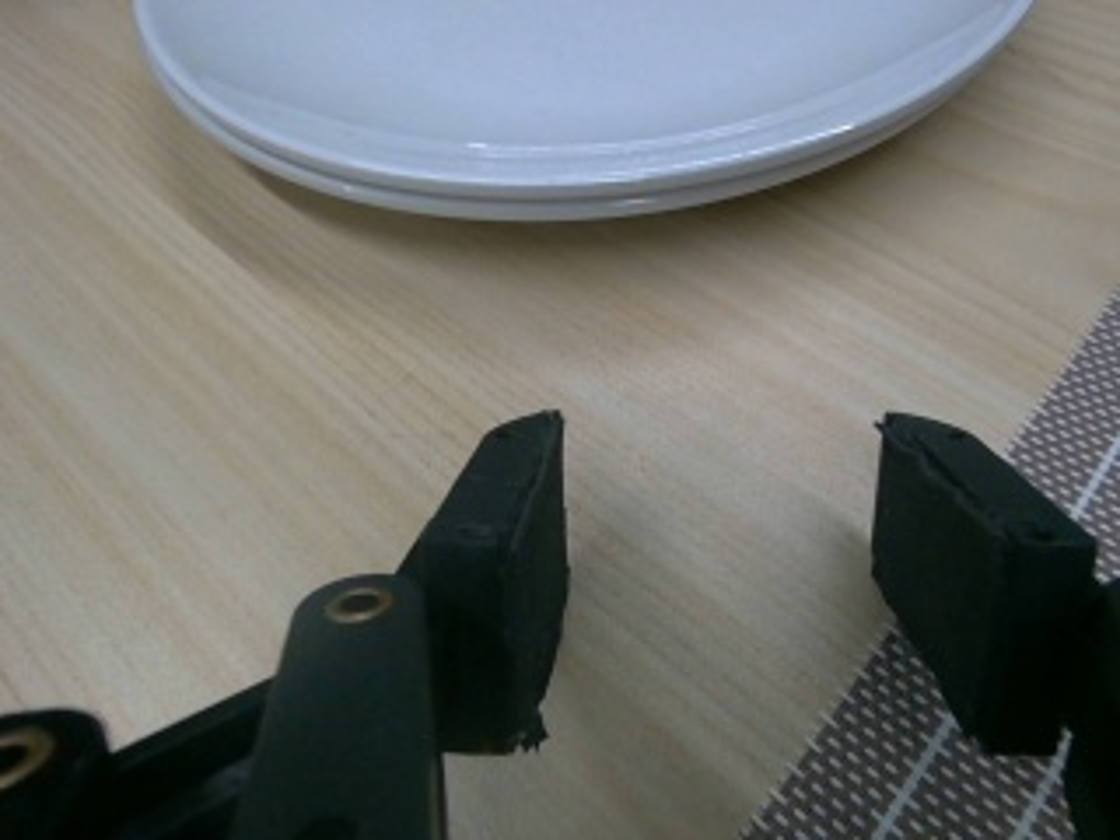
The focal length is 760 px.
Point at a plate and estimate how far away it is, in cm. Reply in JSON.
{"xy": [491, 110], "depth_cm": 16.4}
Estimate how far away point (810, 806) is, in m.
0.093
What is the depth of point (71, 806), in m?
0.051
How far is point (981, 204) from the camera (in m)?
0.149
